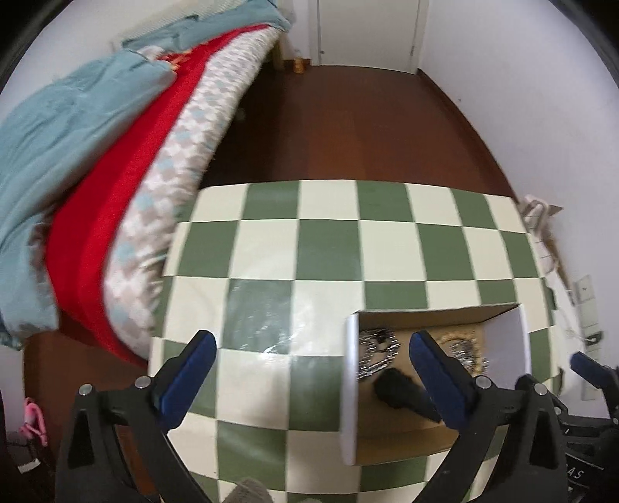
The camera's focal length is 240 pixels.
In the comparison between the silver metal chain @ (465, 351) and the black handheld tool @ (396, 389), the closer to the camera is the black handheld tool.
